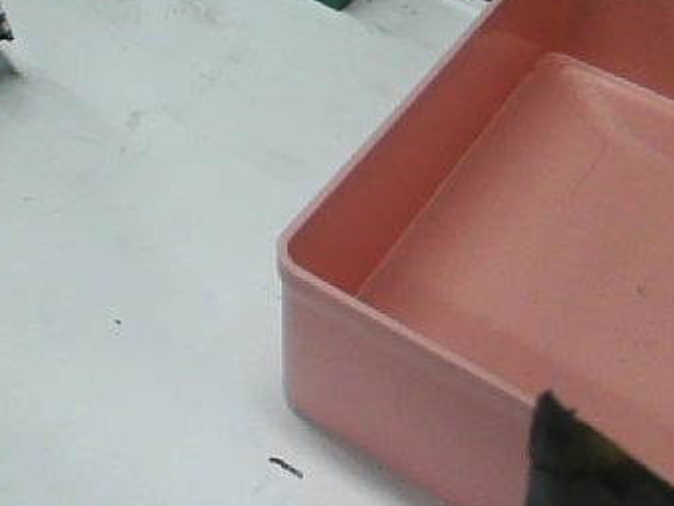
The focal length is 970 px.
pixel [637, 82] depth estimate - 58.3 centimetres.
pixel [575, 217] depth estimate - 51.7 centimetres.
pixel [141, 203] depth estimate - 49.2 centimetres.
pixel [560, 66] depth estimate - 58.8 centimetres.
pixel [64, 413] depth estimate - 41.4 centimetres.
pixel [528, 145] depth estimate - 54.5 centimetres.
